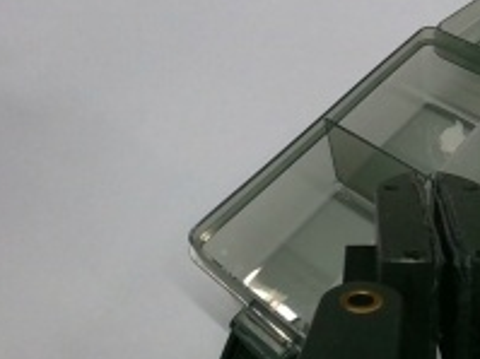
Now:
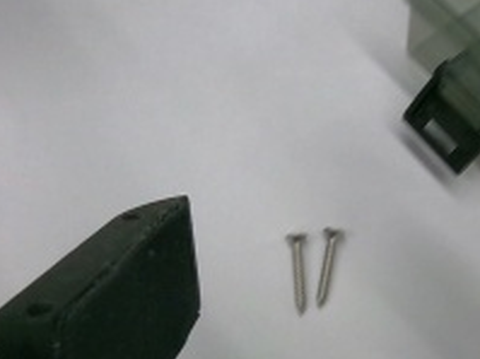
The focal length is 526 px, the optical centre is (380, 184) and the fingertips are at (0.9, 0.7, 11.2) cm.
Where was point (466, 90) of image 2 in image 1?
[259, 342]
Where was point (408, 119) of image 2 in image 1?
out of view
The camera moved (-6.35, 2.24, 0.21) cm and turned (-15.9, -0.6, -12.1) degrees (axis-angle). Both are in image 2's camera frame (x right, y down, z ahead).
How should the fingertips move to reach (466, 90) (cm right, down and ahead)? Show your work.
Same point in image 1: (259, 342)
Lens distortion: small
Without the rotation = (259, 342) rotated by (15.9, 0.6, 12.1) degrees = (255, 166)
Parallax in x = 255 - 466 = -211 px
Pixels from centre = 255 - 380 = -125 px
Depth = (focal length * move right - pixels from centre * move ahead) / parallax = (526 * (-6.35) - (-125) * 0.21) / (-211) = (-3340.1 - (-26.25)) / (-211) = -3313.85 / (-211) = 15.7 cm
Right of the camera = (x - centre x) * depth / focal length = (466 - 380) * 15.7 / 526 = 2.6 cm
Down from the camera = (y - centre y) * depth / focal length = (90 - 184) * 15.7 / 526 = -2.8 cm
From the fingertips = (right, down, depth) - fingertips = (2.6, -2.8, 15.7) - (0.9, 0.7, 11.2) = (1.7, -3.5, 4.5) cm
Between the fingers? no
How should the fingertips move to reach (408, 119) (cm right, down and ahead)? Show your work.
Same point in image 1: out of view, so can't triangulate
Depth by eye ≈ 17.3 cm
Right of the camera = (x - centre x) * depth / focal length = (408 - 380) * 17.3 / 526 = 0.9 cm
Down from the camera = (y - centre y) * depth / focal length = (119 - 184) * 17.3 / 526 = -2.1 cm
From the fingertips = (right, down, depth) - fingertips = (0.9, -2.1, 17.3) - (0.9, 0.7, 11.2) = (0.0, -2.8, 6.1) cm
Between the fingers? no
